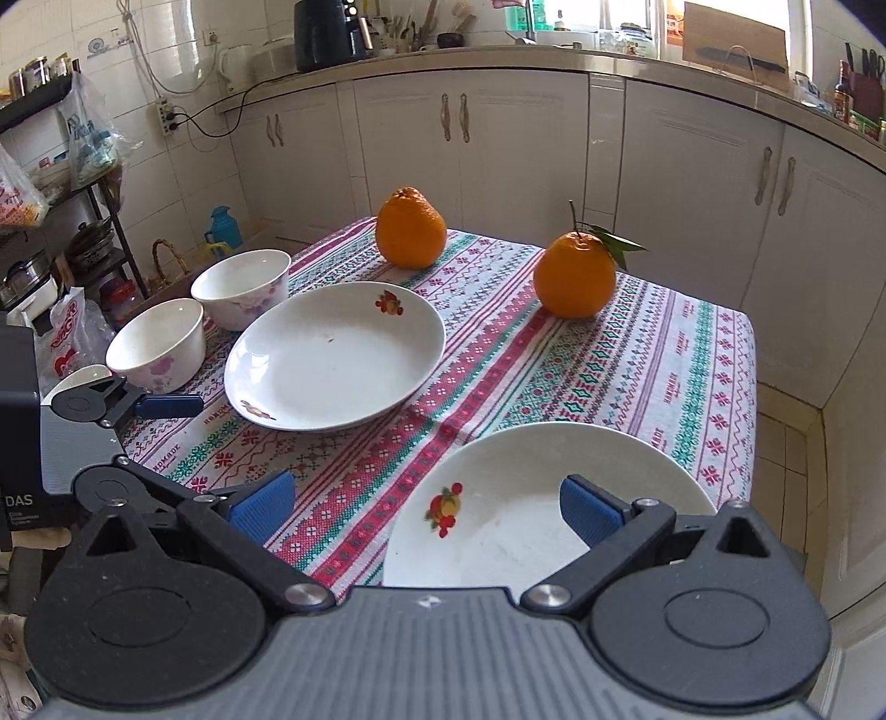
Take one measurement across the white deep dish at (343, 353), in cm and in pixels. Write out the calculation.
Actual span ≈ 18.2 cm
Opposite edges: (224, 388), (443, 326)
Span in the image = √((443 − 224)² + (388 − 326)²) = 228 px
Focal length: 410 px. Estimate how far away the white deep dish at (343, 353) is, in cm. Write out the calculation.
Distance from the camera = focal length × actual span / span in the image = 410 × 18.2 / 228 = 32.7 cm
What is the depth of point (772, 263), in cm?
69.4
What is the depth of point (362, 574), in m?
0.215
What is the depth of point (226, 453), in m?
0.286
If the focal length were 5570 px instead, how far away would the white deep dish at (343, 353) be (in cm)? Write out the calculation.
Distance from the camera = focal length × actual span / span in the image = 5570 × 18.2 / 228 = 444.6 cm
